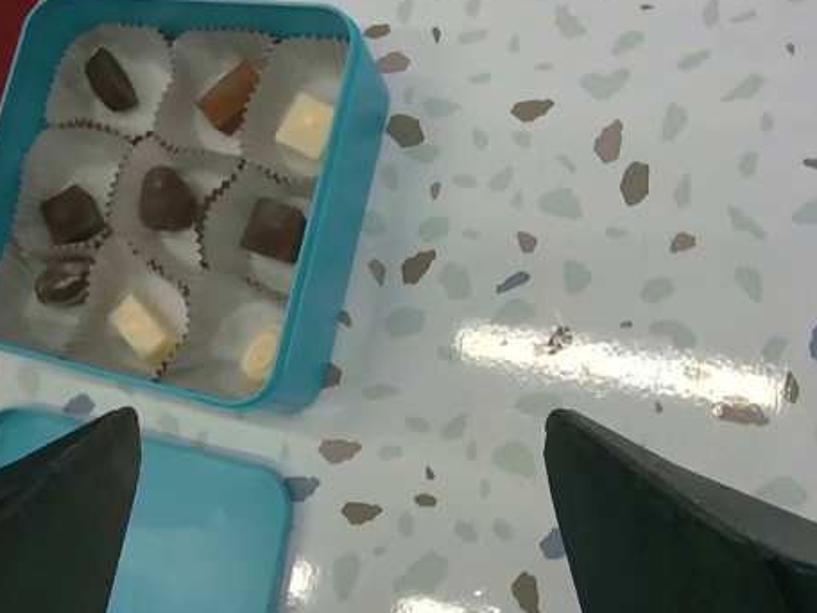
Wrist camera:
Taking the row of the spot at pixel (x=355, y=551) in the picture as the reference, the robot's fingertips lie above it.
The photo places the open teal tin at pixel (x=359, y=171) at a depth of 13.1 in.
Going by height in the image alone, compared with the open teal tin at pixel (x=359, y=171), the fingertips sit lower.
